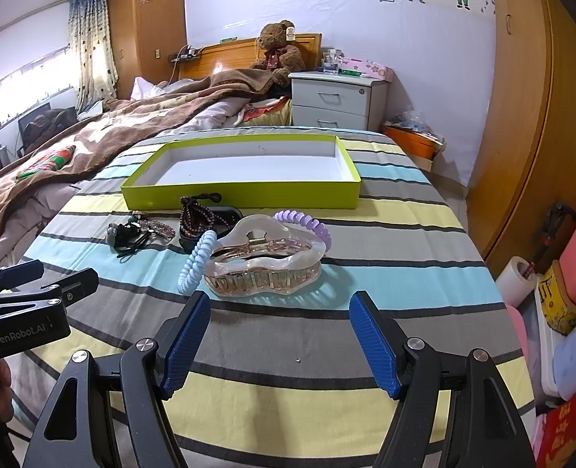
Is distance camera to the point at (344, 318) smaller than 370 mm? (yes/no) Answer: Yes
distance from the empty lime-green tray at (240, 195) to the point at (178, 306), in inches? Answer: 5.0 in
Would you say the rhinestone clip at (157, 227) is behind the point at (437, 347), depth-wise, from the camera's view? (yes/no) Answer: Yes
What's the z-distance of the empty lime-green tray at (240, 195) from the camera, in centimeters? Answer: 24.3 cm
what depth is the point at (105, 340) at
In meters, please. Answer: 0.132 m
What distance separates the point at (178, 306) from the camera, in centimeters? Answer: 16.4 cm
